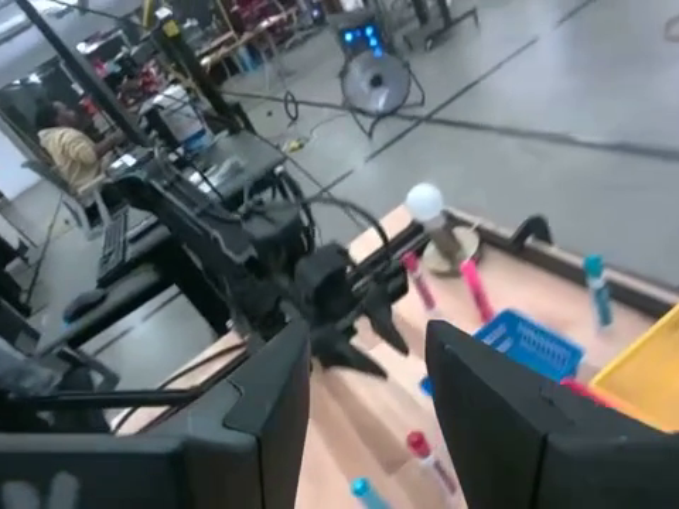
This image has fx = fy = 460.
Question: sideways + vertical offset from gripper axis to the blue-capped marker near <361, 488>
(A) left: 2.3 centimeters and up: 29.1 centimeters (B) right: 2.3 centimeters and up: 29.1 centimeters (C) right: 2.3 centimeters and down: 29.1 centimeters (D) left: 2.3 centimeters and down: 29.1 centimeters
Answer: (C) right: 2.3 centimeters and down: 29.1 centimeters

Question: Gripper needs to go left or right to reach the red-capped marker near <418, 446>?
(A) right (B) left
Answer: (A) right

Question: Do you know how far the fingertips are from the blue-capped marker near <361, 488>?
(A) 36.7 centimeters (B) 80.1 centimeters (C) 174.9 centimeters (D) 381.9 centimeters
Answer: (A) 36.7 centimeters

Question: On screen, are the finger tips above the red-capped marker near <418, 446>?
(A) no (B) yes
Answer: (B) yes

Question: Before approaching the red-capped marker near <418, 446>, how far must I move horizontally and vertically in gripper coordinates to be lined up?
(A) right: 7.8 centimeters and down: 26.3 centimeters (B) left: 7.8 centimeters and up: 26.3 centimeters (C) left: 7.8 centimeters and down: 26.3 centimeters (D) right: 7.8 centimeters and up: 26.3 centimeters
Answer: (A) right: 7.8 centimeters and down: 26.3 centimeters

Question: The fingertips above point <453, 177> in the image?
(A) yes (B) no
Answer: (B) no

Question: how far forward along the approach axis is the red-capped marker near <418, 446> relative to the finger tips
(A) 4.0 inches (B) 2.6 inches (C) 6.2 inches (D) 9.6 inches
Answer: (D) 9.6 inches

